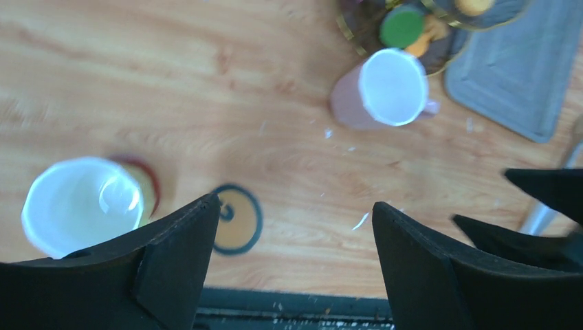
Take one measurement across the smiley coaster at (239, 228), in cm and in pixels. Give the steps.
Actual span: about 8.8 cm
Opposite edges: (238, 185), (238, 254)
Apparent span = 254 - 185 = 69 px
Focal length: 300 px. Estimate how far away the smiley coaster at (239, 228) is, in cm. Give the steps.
Depth = focal length * actual span / apparent span = 300 * 8.8 / 69 = 38.3 cm
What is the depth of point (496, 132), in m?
0.51
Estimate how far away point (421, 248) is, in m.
0.09
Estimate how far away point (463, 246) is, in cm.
9.0
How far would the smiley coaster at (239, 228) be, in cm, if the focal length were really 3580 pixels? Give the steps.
Depth = focal length * actual span / apparent span = 3580 * 8.8 / 69 = 456.6 cm
